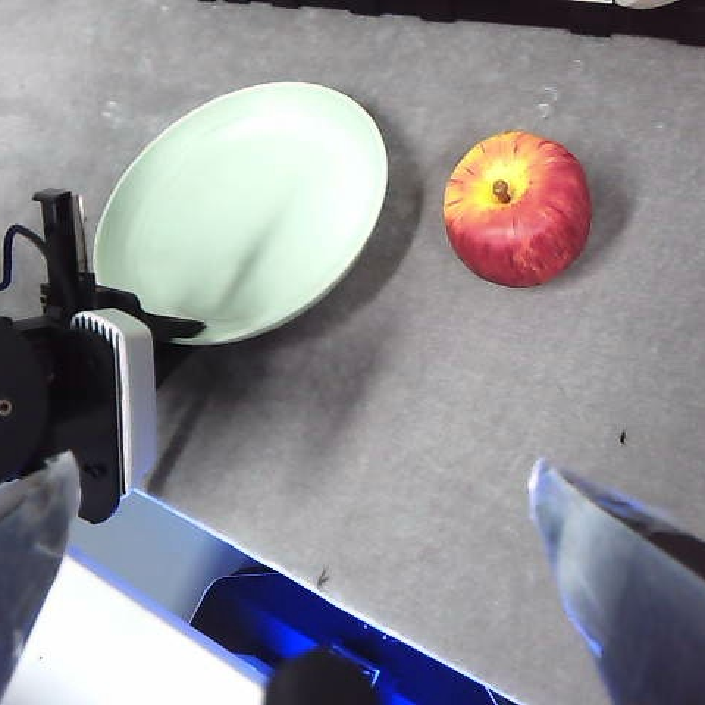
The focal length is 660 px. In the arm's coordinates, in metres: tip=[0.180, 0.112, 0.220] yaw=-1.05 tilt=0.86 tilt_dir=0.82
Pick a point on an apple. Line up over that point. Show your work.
Apple: pixel (517, 206)
Where the gripper would land: (451, 587)
Gap right in the image ~ 0.053 m
Gap up in the image ~ 0.160 m
Image right, in the arm's axes = (cos(yaw), sin(yaw)) = (cos(-1.05), sin(-1.05)) = (0.498, -0.867)
Image up, in the arm's axes = (-sin(yaw), cos(yaw)) = (0.867, 0.498)
Move = gap right * image right + gap up * image up = 0.053 * (0.498, -0.867) + 0.160 * (0.867, 0.498) = (0.165, 0.034) m
Goal = tip + move = (0.180, 0.112) + (0.165, 0.034) = (0.345, 0.146) m
Length of the move = sqrt(0.165**2 + 0.034**2) = 0.168 m
Already lined up (within 0.02 m)? 0.168 >= 0.02, so no
